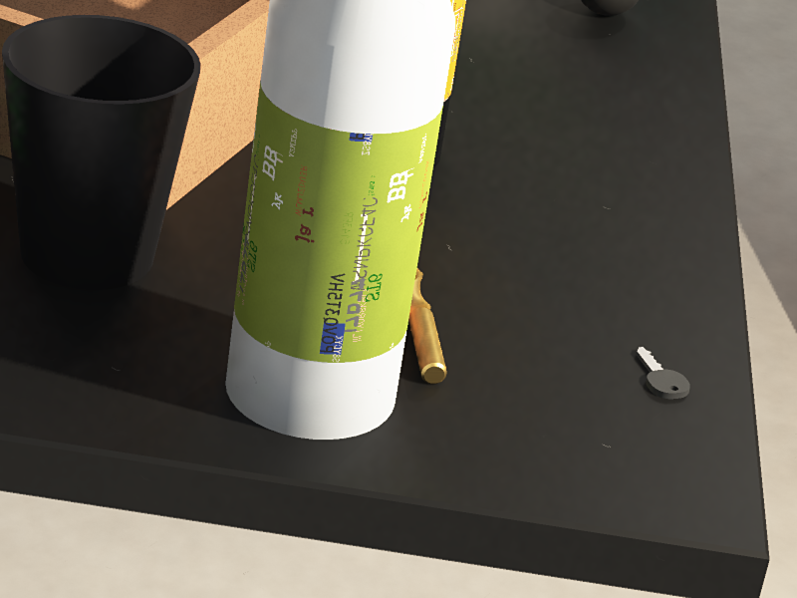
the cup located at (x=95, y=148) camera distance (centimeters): 104.4
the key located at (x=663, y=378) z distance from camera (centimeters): 109.0
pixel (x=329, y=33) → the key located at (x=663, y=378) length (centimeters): 26.6
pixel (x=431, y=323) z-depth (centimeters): 109.0
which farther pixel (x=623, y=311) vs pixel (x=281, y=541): pixel (x=281, y=541)
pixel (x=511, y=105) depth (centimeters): 131.9
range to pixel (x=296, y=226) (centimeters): 96.6
